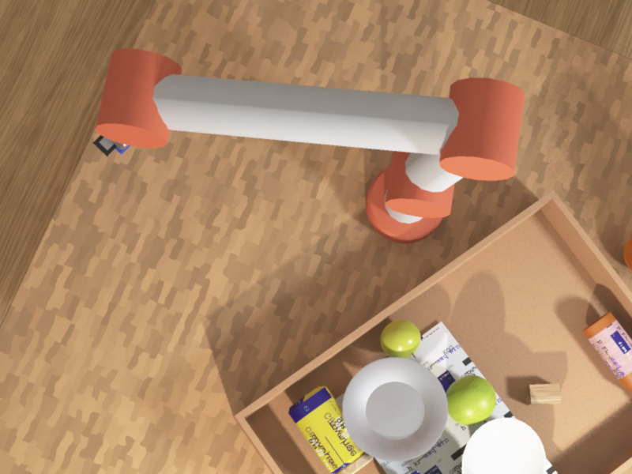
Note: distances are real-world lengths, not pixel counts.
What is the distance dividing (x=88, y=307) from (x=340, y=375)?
0.400 metres

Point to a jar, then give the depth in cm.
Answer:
(328, 432), 178.7 cm

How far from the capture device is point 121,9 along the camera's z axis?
103.28 inches

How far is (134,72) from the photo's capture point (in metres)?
1.552

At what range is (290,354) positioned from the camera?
1.879 meters

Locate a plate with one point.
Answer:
[395, 409]

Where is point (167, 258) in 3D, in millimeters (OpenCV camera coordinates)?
(-231, 34, 1897)

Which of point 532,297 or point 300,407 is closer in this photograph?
point 300,407

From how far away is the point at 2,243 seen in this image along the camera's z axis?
8.195 feet

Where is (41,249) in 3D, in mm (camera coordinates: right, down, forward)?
(-425, 19, 1886)

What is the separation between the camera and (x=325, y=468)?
1843 millimetres

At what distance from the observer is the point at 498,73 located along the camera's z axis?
2002 millimetres

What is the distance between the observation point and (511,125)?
148.8cm

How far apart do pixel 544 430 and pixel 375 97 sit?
655 millimetres

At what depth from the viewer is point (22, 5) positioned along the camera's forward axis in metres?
2.610

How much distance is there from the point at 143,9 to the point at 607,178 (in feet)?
3.733

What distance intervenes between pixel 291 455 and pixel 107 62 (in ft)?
3.629

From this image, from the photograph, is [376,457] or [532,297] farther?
[532,297]
